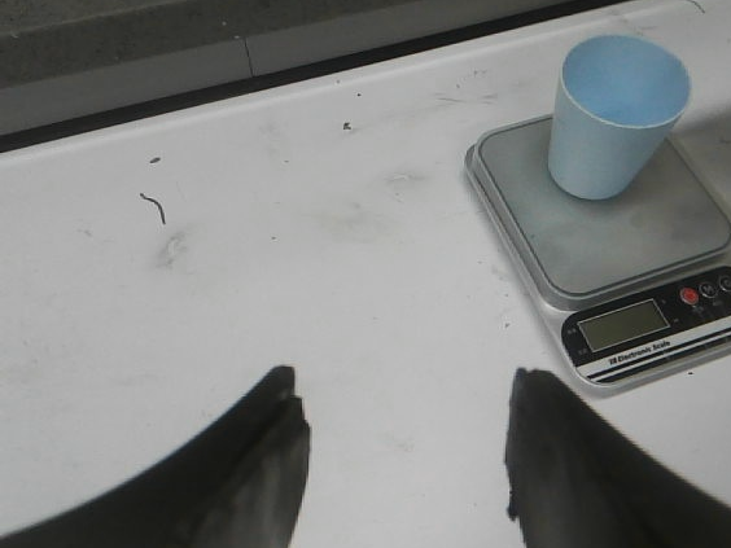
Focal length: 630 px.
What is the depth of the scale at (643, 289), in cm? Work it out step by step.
Physical size ≈ 14.3 cm
Edge pixels: (526, 286), (708, 192)
Size in pixels = √((708 - 526)² + (286 - 192)²) = 205 px
Depth = focal length · physical size / size in pixels = 630 · 14.3 / 205 = 43.9 cm
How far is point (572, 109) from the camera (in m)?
0.359
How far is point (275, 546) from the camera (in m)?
0.101
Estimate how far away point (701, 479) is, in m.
0.370
